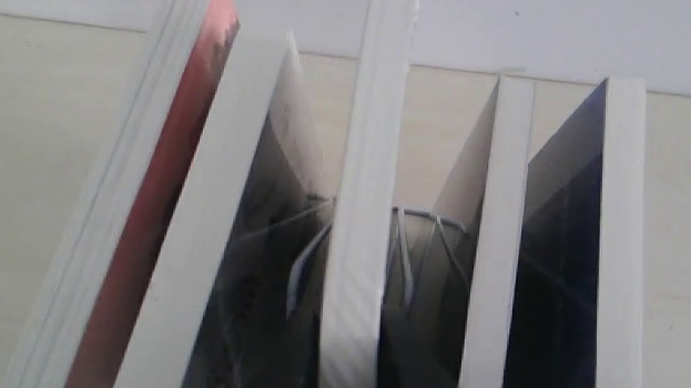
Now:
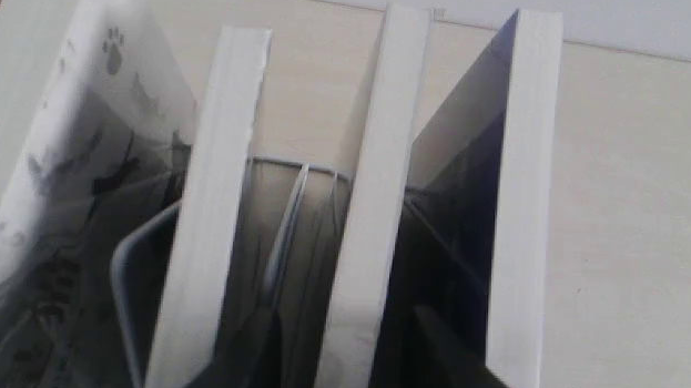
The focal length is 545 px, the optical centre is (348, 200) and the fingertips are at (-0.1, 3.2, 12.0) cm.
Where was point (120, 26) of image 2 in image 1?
[289, 101]
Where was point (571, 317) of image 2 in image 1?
[666, 353]
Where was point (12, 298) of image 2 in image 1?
[226, 301]
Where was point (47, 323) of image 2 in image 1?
[239, 324]
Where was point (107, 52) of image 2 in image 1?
[282, 122]
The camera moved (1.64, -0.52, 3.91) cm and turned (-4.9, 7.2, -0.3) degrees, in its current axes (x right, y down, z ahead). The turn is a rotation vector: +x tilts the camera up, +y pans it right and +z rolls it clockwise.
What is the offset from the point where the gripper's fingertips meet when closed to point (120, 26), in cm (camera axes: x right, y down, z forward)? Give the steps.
In image 1: (289, 101)
Lens distortion: small
Corrected for the turn = (289, 101) rotated by (4.9, -7.2, 0.3) degrees = (217, 49)
Shift in x = 217 - 120 = 97 px
Pixels from centre = 217 - 348 = -131 px
Depth = (focal length × move right - pixels from centre × move ahead) / shift = (545 × 1.64 - (-131) × 3.91) / 97 = (893.8 - (-512.21)) / 97 = 1406.01 / 97 = 14.5 cm
Right of the camera = (x - centre x) × depth / focal length = (120 - 348) × 14.5 / 545 = -6.1 cm
Down from the camera = (y - centre y) × depth / focal length = (26 - 200) × 14.5 / 545 = -4.6 cm
Offset = (right, down, depth) - fingertips = (-6.1, -4.6, 14.5) - (-0.1, 3.2, 12.0) = (-6.0, -7.8, 2.5) cm
Would closing now pinch that exact spot? no
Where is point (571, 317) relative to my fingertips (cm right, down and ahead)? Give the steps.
In image 1: (666, 353)
Lens distortion: small, but the point shifts too little to triangulate reliably
Depth ≈ 32.5 cm
Right of the camera = (x - centre x) × depth / focal length = (571 - 348) × 32.5 / 545 = 13.3 cm
Down from the camera = (y - centre y) × depth / focal length = (317 - 200) × 32.5 / 545 = 7.0 cm
Offset = (right, down, depth) - fingertips = (13.3, 7.0, 32.5) - (-0.1, 3.2, 12.0) = (13.4, 3.8, 20.5) cm
Would closing now pinch that exact spot? no
